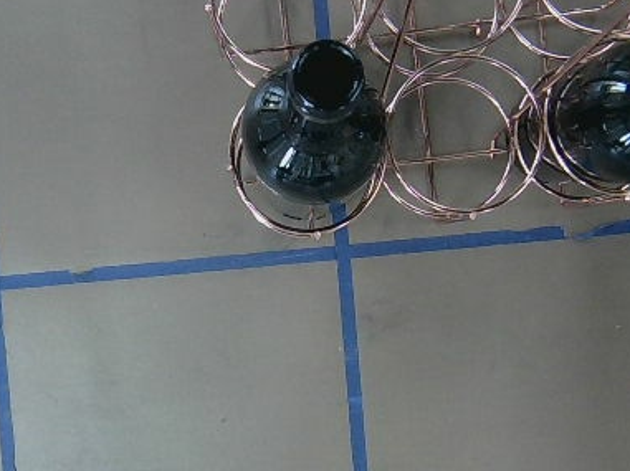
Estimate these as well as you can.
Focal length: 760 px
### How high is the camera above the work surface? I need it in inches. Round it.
21 inches

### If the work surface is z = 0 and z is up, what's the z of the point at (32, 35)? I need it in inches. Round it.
0 inches

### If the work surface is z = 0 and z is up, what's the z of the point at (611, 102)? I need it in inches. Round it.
6 inches

